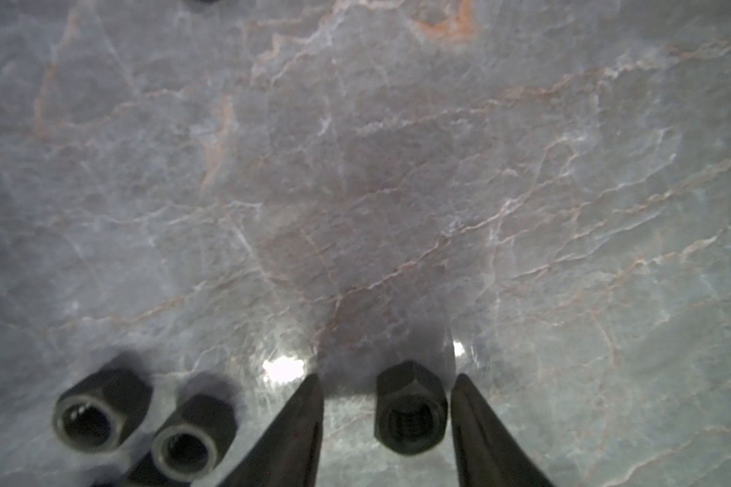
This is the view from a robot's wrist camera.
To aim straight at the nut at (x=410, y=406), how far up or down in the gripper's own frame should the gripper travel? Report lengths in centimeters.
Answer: 0.1 cm down
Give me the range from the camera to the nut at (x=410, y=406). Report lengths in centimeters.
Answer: ~9.3 cm
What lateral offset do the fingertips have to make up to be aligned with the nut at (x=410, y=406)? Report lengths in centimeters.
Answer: 0.9 cm right
